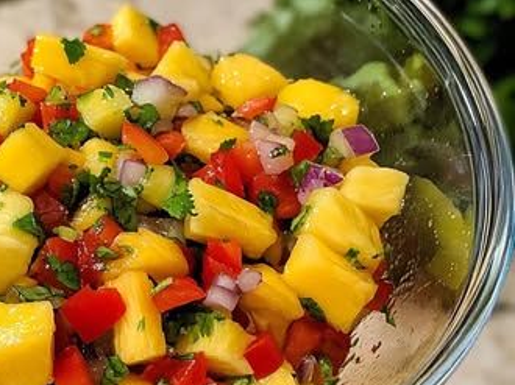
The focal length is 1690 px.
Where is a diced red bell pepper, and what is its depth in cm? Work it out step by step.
Location: (178, 376)
Edges: (142, 376), (206, 374)
Size in the image = √((206 - 142)² + (376 - 374)²) = 64 px
True size ≈ 1.6 cm
Depth = focal length · true size / size in the image = 1690 · 1.6 / 64 = 42.2 cm
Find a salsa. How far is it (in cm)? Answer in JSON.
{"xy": [117, 257], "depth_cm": 42.4}
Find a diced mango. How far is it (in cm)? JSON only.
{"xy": [13, 348], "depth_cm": 40.3}
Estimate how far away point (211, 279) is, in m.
0.427
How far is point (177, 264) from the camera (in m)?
0.425
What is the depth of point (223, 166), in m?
0.442
